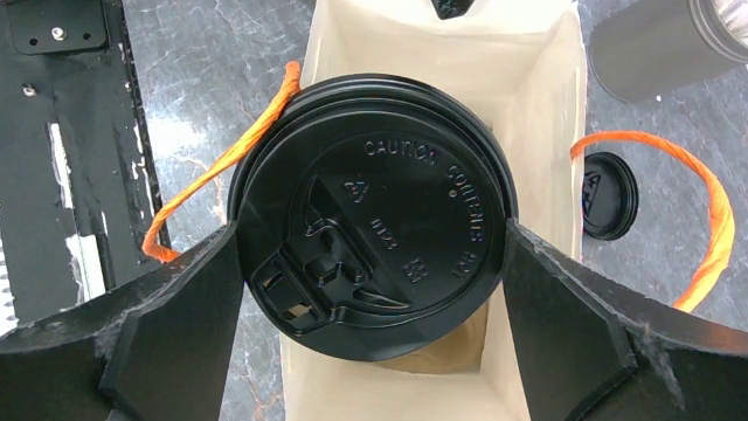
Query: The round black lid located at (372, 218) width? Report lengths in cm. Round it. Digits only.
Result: 8
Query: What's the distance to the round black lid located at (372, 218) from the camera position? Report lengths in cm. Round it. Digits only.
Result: 14
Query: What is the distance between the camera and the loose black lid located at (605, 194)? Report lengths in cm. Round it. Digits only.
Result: 54
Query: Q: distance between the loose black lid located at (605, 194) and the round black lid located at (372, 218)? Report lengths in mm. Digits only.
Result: 468
